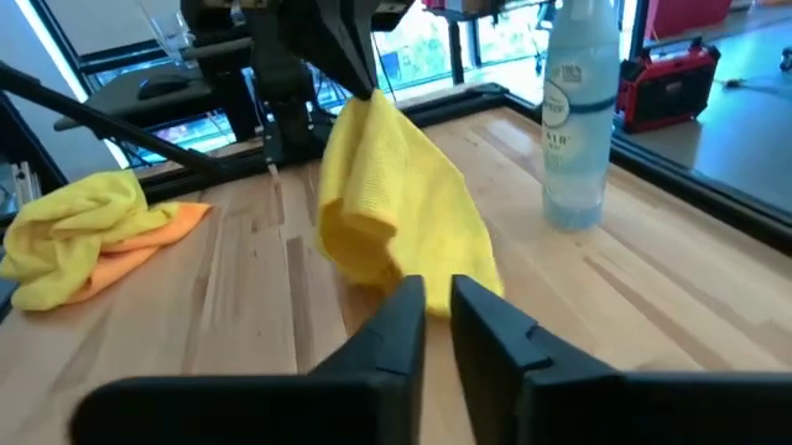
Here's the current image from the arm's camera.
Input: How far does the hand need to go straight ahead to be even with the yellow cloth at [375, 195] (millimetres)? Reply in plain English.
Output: Ignoring sideways offset, the yellow cloth at [375, 195] is ahead of the fingertips along the tool axis by 135 mm.
